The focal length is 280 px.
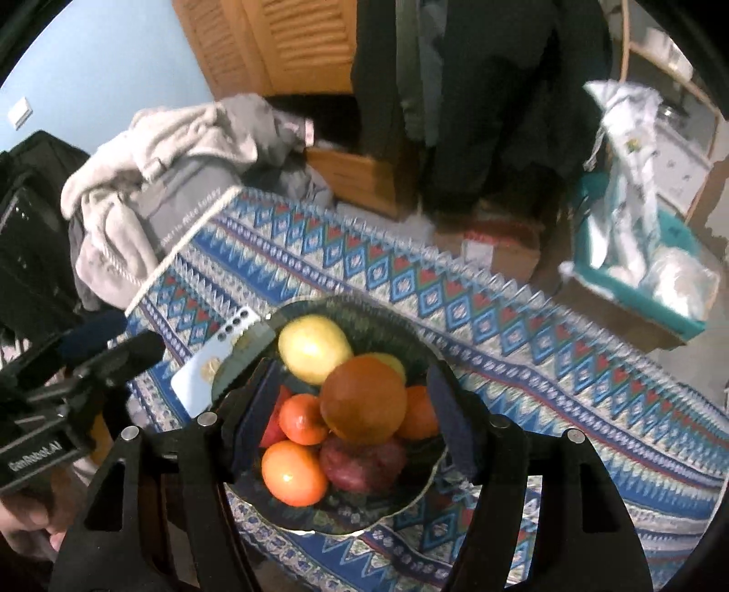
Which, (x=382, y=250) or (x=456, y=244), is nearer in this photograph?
(x=382, y=250)

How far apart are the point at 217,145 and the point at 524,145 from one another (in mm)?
575

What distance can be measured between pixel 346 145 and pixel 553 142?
2.060ft

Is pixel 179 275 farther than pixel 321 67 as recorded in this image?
No

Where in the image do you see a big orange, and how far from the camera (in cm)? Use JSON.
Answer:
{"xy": [365, 401], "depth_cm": 17.8}

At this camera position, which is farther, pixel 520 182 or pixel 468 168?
pixel 520 182

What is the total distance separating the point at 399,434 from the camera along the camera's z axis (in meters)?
0.208

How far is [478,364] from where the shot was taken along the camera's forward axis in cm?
26.7

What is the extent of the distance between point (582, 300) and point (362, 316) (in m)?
0.378

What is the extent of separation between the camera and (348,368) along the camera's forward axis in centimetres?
19.4

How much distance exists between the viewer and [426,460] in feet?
0.657

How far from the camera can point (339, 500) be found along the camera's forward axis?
22.7cm

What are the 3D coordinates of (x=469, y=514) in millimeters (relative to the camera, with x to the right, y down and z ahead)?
(104, 195, 176)

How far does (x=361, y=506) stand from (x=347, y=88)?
0.766 metres

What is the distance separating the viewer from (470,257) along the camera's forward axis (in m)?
0.613

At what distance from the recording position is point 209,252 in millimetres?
418

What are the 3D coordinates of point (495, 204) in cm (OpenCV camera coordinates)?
(39.9, -25.2, 68.8)

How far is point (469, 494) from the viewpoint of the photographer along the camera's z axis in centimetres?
18.6
